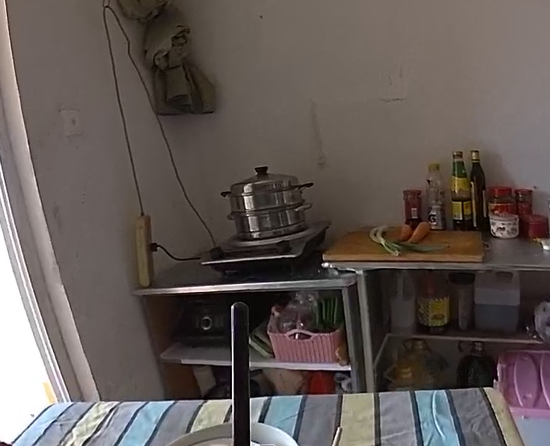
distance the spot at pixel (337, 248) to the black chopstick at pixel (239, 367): 1.23 m
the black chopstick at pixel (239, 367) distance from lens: 0.12 m
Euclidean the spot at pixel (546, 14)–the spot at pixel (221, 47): 1.18 m
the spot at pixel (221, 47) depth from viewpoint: 1.72 m
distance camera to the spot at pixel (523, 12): 1.31 m
